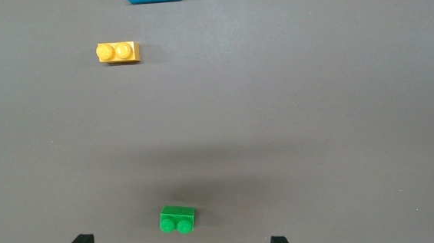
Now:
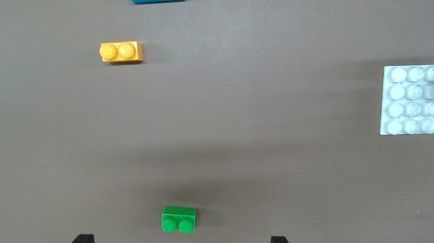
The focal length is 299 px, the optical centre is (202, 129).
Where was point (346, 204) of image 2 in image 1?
[345, 202]
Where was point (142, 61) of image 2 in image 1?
[139, 61]
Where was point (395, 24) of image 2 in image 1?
[393, 22]
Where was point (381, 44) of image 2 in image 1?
[378, 42]
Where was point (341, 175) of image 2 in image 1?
[339, 174]
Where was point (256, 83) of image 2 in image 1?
[253, 82]
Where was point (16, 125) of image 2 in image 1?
[14, 126]
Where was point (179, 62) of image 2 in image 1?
[176, 62]
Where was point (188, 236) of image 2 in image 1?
[187, 236]
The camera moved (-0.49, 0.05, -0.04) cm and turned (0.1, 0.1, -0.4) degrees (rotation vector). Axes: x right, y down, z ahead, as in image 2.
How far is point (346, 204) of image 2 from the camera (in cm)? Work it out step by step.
Same point in image 1: (345, 202)
Lens distortion: small
Corrected for the turn = (345, 202) rotated by (-0.1, -0.1, 0.4) degrees = (344, 203)
Parallax in x = 344 - 346 = -2 px, too small to triangulate
Depth: about 58.1 cm
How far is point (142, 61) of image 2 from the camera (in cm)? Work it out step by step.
Same point in image 1: (139, 61)
Lens distortion: small
Corrected for the turn = (139, 61) rotated by (-0.1, -0.1, 0.4) degrees = (139, 61)
Parallax in x = 139 - 142 = -3 px, too small to triangulate
Depth: about 54.7 cm
